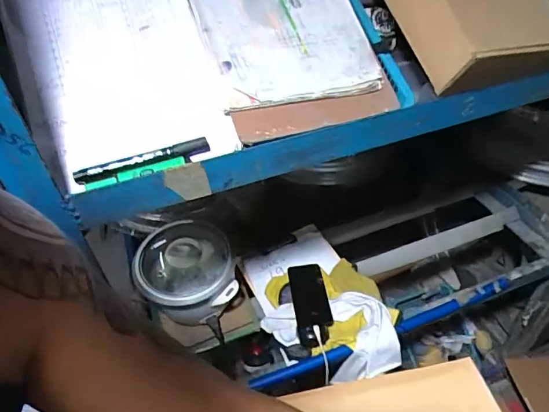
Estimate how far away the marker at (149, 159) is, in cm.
46.6
